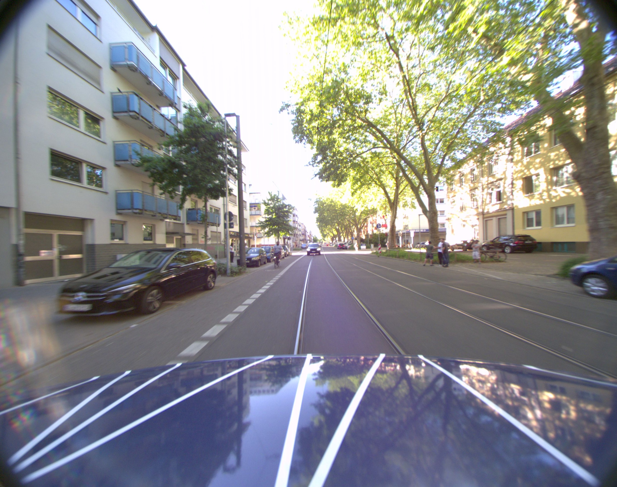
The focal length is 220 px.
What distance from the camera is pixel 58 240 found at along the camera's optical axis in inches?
395

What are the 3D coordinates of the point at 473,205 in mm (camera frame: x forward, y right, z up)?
(29150, 22039, 5443)

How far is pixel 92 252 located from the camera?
11.1 metres

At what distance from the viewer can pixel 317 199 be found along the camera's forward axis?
53405 mm

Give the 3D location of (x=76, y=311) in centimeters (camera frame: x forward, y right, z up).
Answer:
(431, -463, -130)

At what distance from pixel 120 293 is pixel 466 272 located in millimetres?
13801

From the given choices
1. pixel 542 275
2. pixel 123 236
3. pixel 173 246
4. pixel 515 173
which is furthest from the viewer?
pixel 515 173

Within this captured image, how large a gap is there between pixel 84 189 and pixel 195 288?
29.1 feet

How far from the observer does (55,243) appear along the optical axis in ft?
32.3

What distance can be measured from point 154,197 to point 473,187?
116 ft

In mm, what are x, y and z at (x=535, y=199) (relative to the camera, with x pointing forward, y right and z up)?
(20394, 21280, 4405)

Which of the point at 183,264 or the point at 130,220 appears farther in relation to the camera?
the point at 130,220

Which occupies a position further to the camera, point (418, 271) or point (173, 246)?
point (173, 246)

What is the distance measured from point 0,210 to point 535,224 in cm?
3530

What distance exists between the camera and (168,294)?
5.72m

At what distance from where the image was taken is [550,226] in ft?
62.8

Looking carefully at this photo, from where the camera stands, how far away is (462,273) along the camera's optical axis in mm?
11158

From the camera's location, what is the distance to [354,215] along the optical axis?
55.5 m

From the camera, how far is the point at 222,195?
1195 centimetres

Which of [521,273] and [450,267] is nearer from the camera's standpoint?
[521,273]

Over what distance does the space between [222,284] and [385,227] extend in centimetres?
6557

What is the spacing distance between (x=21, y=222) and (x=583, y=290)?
19.0 m

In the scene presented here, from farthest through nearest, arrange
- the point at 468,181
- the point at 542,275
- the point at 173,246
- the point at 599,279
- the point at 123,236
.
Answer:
1. the point at 468,181
2. the point at 173,246
3. the point at 123,236
4. the point at 542,275
5. the point at 599,279
